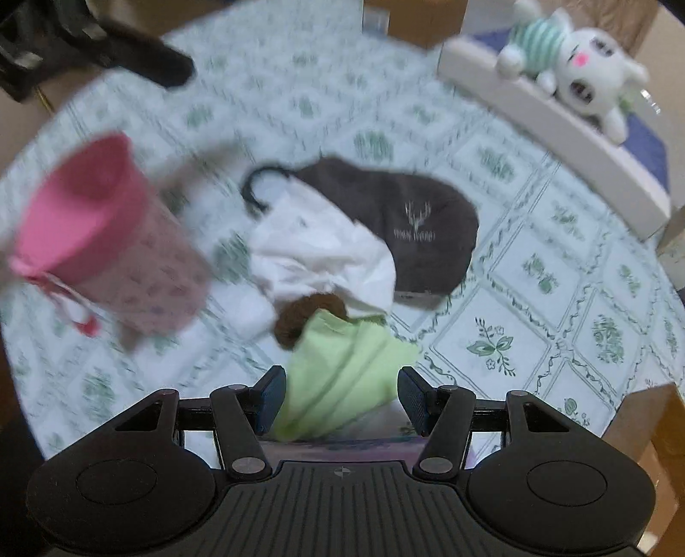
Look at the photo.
Compared with the spot at pixel [517, 462], is the spot at pixel [448, 43] farther from the camera?

yes

camera to the spot at pixel [298, 181] longer than camera to the spot at pixel [519, 411]?

yes

what depth is the spot at pixel [510, 344] at

22.0 cm

Any idea how far the spot at pixel [517, 462] is from the spot at pixel [510, 344]?

19.3 cm

